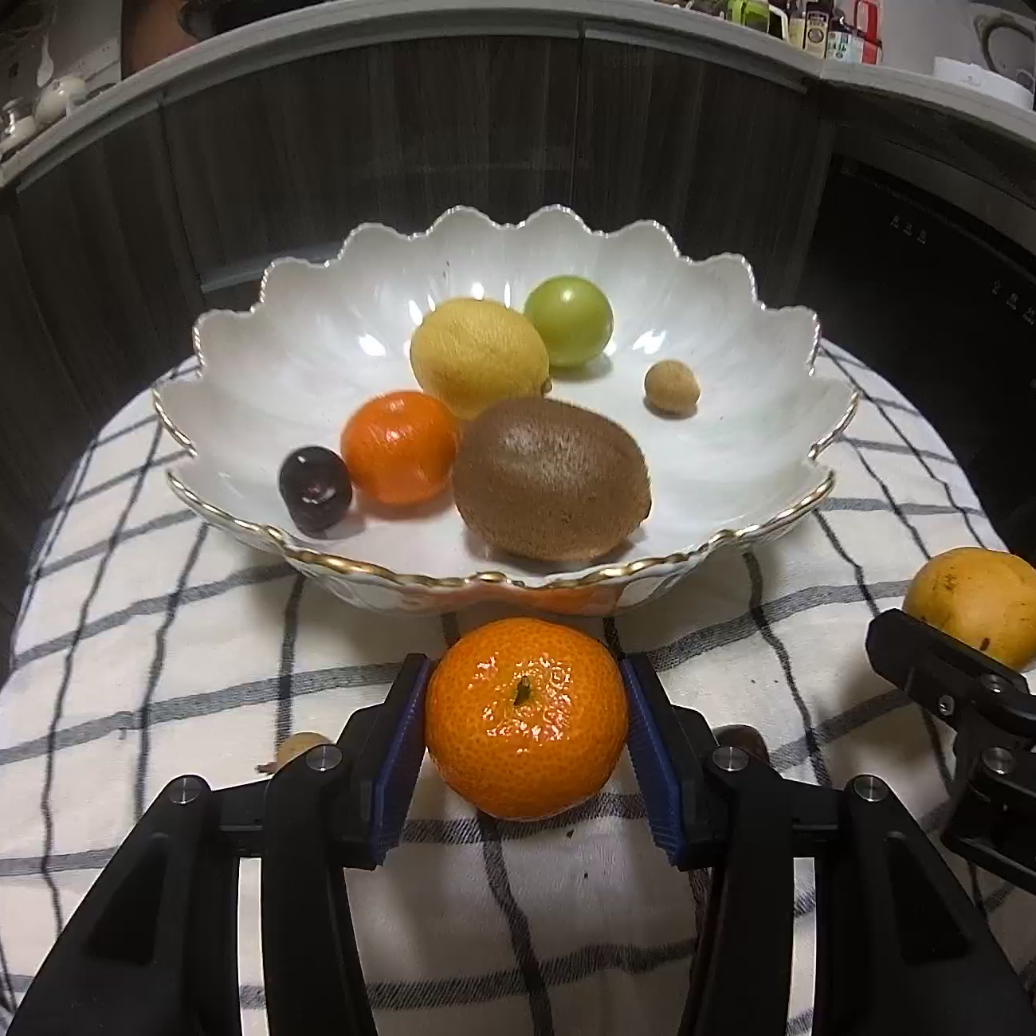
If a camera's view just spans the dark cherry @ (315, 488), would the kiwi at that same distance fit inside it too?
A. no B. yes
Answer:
A. no
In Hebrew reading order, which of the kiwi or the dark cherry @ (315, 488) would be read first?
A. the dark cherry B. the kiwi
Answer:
B. the kiwi
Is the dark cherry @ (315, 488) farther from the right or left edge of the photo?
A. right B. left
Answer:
A. right
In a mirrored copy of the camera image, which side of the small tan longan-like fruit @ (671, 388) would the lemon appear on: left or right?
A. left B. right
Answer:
B. right
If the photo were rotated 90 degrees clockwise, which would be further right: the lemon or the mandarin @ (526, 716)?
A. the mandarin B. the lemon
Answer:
B. the lemon
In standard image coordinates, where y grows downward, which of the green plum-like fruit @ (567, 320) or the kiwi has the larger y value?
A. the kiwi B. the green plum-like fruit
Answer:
A. the kiwi
